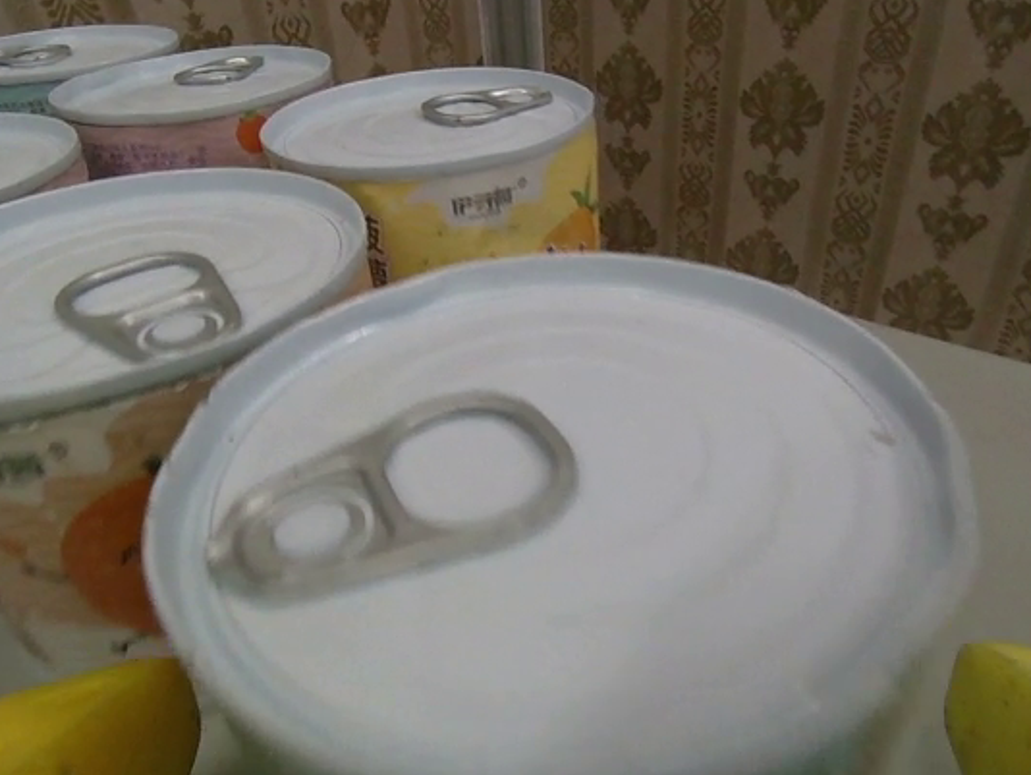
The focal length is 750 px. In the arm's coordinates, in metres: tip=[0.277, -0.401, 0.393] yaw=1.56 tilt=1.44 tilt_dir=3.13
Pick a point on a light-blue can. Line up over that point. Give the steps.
Light-blue can: pixel (12, 72)
Where the gripper would land: (571, 688)
Gap right in the picture: about -0.165 m
Gap up in the picture: about 0.189 m
Picture right, in the arm's axes = (cos(yaw), sin(yaw)) = (cos(1.56), sin(1.56)) = (0.011, 1.000)
Picture up, in the arm's axes = (-sin(yaw), cos(yaw)) = (-1.000, 0.011)
Move = gap right * picture right + gap up * picture up = -0.165 * (0.011, 1.000) + 0.189 * (-1.000, 0.011) = (-0.191, -0.163) m
Goal = tip + move = (0.277, -0.401) + (-0.191, -0.163) = (0.086, -0.564) m
Distance to move = sqrt((-0.191)^2 + (-0.163)^2) = 0.251 m
Already lined up (within 0.02 m)? 0.251 >= 0.02, so no
